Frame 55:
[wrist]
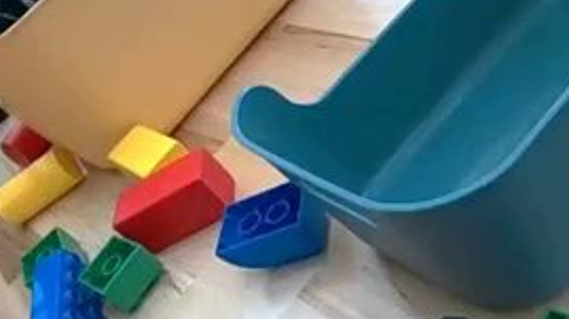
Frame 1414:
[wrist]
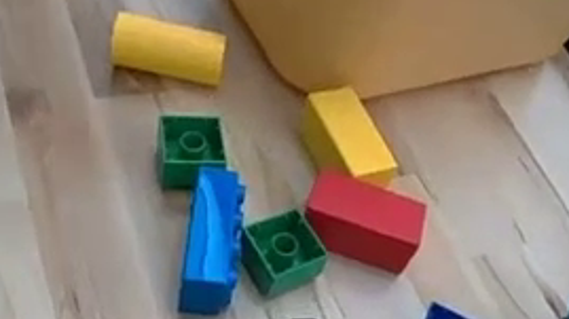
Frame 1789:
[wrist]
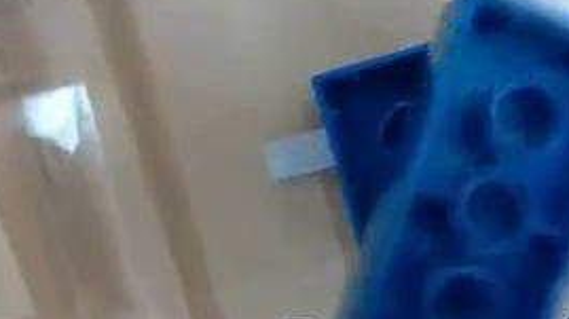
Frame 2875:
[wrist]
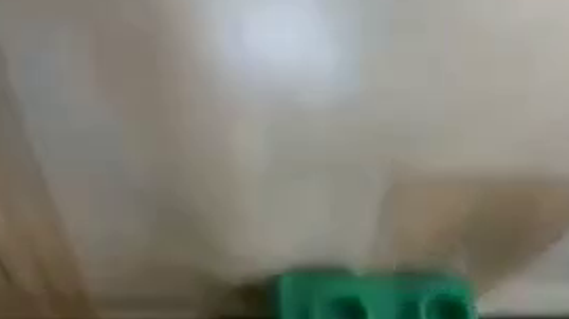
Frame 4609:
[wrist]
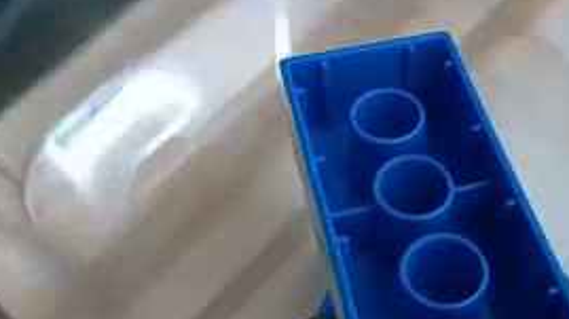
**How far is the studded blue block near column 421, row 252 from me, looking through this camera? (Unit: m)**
0.097 m

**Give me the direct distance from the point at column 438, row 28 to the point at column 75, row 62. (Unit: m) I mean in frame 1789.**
0.088 m

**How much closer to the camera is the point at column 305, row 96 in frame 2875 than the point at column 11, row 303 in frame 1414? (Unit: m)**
0.249 m

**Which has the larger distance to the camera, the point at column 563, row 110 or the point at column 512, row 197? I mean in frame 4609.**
the point at column 563, row 110

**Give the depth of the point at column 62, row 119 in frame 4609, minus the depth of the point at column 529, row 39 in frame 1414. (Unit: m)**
-0.215 m

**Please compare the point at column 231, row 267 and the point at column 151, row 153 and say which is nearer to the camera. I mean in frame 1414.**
the point at column 231, row 267

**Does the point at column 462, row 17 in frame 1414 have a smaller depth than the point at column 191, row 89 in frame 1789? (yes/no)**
no

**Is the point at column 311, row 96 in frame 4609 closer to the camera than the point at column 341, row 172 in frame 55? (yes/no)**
yes

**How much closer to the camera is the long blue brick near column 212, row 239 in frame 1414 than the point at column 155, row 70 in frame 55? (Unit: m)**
0.150 m

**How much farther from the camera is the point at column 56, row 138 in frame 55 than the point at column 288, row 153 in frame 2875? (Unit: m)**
0.410 m

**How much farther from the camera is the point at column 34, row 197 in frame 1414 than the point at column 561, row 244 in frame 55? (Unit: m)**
0.136 m

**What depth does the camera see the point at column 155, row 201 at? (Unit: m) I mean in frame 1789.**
0.173 m

